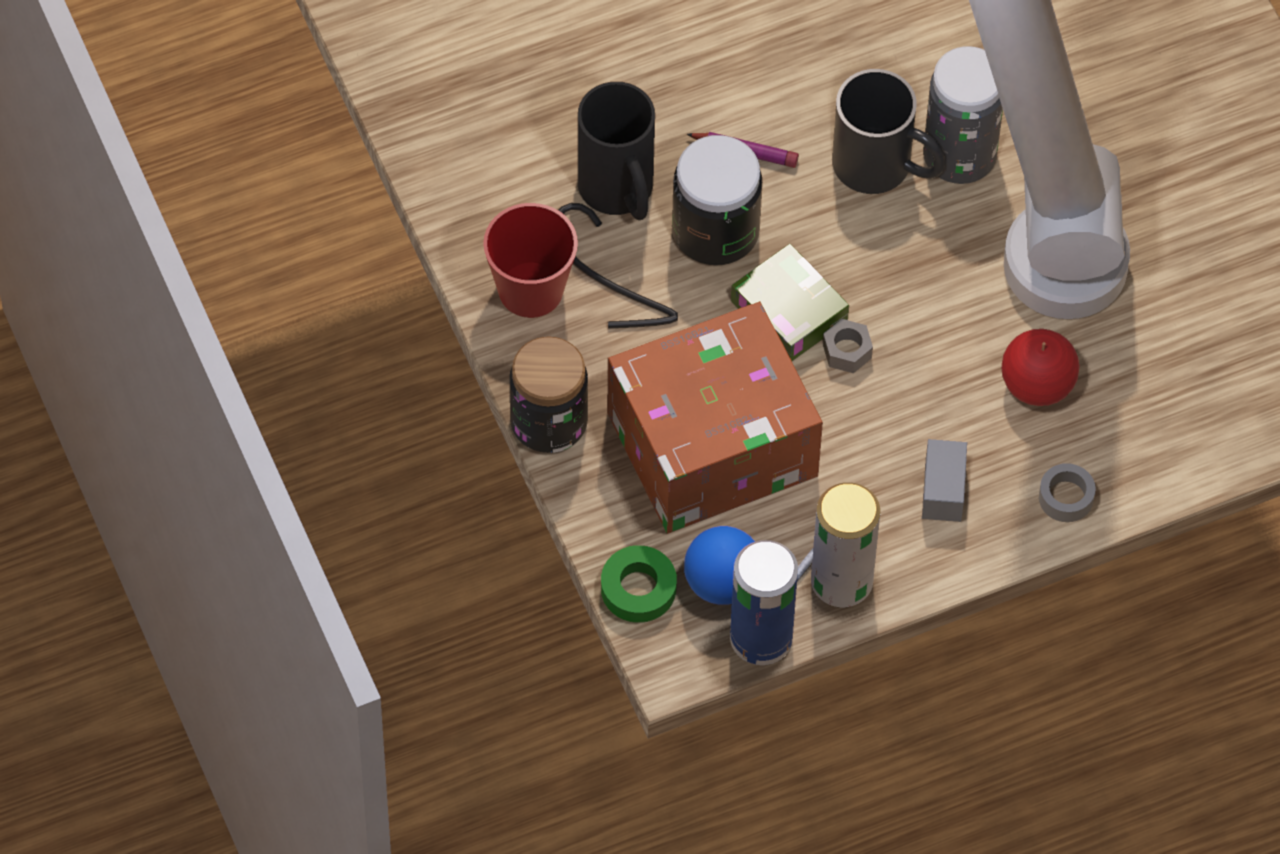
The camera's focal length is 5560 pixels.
The surface at (466, 616): more than 8 feet from the lens or not? Return a boolean.

True

how far away is the jar near (964, 115) from the camera in this shot
Give it in feet. Round it. Write numbers in words.

Sixteen feet

Can you tell how far the cup near (530, 257) is from the camera, in feet? Round it. Write numbers in words.

Sixteen feet

Which sits closer to the camera, the surface at (249, 131) or the mug near (878, 133), in this frame?

The mug near (878, 133)

how much farther is the surface at (556, 568) compared to the box near (792, 299)
Give it in feet. Round it. Write numbers in words.

Three feet

As seen in the photo, which lies farther from the camera: the surface at (450, 355) or the surface at (747, 165)?

The surface at (450, 355)

